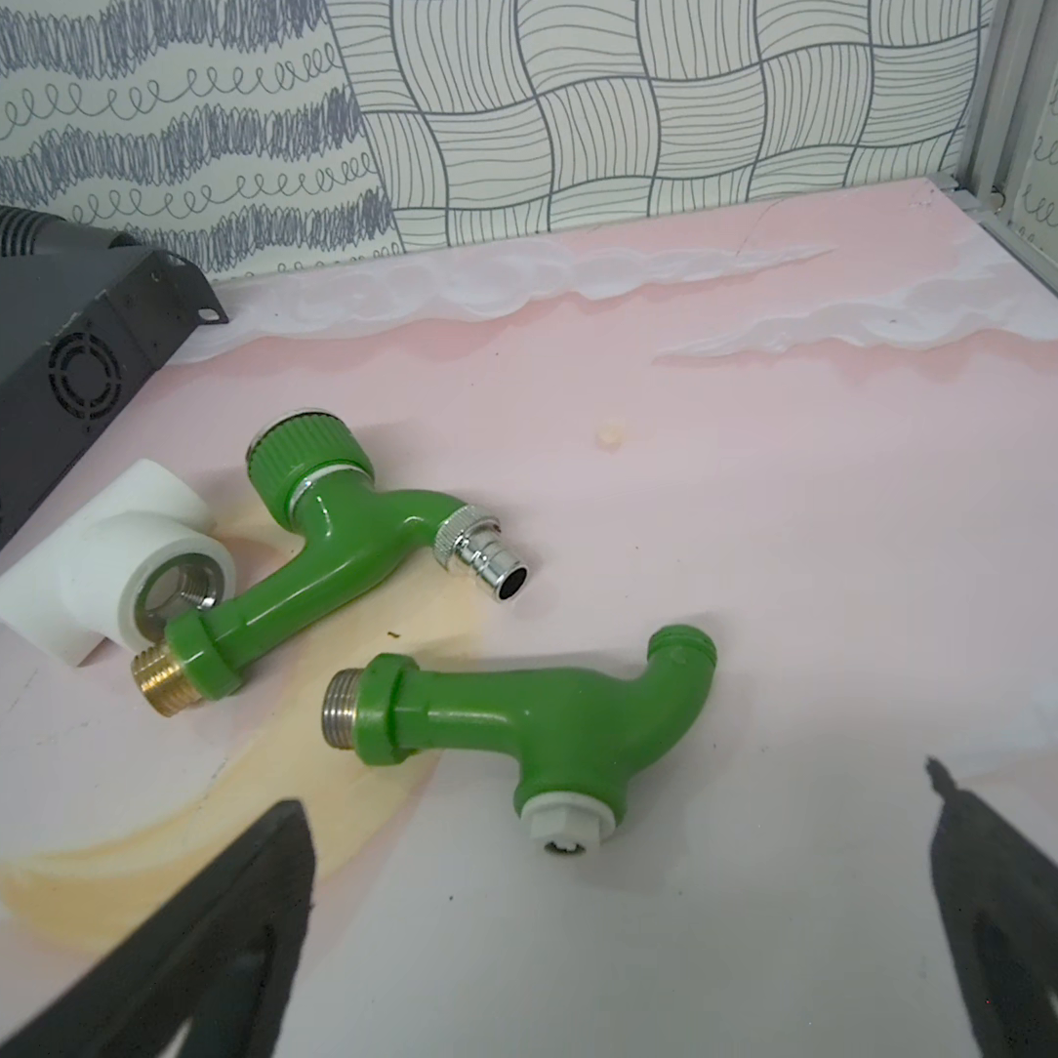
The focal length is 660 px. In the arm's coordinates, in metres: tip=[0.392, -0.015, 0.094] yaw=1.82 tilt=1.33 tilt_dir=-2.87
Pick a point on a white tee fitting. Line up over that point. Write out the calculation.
White tee fitting: pixel (134, 563)
Where the gripper would land: (651, 992)
Gap right in the picture ~ -0.152 m
Gap up in the picture ~ 0.090 m
Picture right, in the arm's axes = (cos(yaw), sin(yaw)) = (cos(1.82), sin(1.82)) = (-0.247, 0.969)
Picture up, in the arm's axes = (-sin(yaw), cos(yaw)) = (-0.969, -0.247)
Move = gap right * picture right + gap up * picture up = -0.152 * (-0.247, 0.969) + 0.090 * (-0.969, -0.247) = (-0.050, -0.170) m
Target = tip + move = (0.392, -0.015) + (-0.050, -0.170) = (0.342, -0.185) m
Length of the move = sqrt((-0.050)**2 + (-0.170)**2) = 0.177 m
Already lined up (within 0.02 m)? 0.177 >= 0.02, so no
